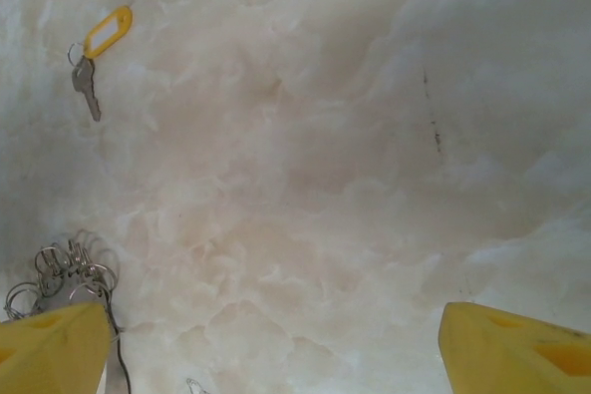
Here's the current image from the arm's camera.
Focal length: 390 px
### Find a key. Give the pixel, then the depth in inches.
[88, 90], 11 in

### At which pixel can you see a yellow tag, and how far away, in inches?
[108, 31], 11 in

